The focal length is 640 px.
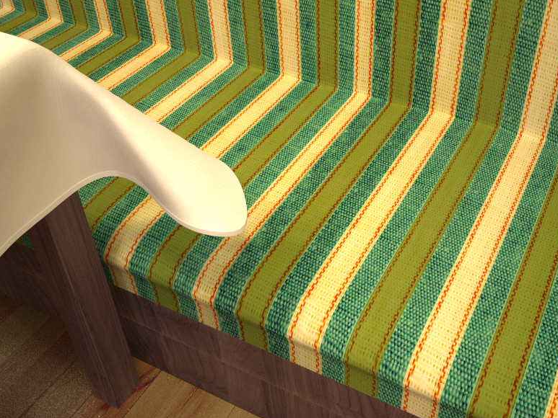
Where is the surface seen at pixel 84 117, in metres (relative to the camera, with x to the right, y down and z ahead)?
(-0.27, -0.13, 0.90)

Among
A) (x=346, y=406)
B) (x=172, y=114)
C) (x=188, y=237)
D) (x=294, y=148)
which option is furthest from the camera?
(x=172, y=114)

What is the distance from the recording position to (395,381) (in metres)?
0.93

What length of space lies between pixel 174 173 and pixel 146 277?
28 centimetres

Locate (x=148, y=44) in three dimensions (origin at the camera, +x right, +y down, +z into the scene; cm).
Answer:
(-34, -43, 169)

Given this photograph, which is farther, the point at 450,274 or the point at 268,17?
the point at 268,17

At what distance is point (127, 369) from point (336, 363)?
0.47 meters

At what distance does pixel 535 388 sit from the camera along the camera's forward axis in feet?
2.85

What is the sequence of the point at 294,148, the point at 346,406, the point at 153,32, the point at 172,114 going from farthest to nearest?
the point at 153,32, the point at 172,114, the point at 294,148, the point at 346,406

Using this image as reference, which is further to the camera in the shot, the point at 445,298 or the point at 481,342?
the point at 445,298

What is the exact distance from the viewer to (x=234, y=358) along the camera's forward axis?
1151 mm

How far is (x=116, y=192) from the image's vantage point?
1.23m

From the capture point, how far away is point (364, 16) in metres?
1.33

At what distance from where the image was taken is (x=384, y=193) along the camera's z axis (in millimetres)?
1183

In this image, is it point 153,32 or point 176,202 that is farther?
point 153,32

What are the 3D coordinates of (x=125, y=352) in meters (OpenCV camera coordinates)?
(-0.29, 0.27, 1.24)

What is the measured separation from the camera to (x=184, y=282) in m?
1.09

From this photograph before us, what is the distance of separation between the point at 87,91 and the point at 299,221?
1.45 ft

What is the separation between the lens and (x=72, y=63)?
163 cm

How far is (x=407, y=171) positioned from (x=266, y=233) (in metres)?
0.31

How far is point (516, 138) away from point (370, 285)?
0.51m

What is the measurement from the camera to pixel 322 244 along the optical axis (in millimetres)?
1093

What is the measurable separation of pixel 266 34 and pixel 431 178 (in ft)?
1.80
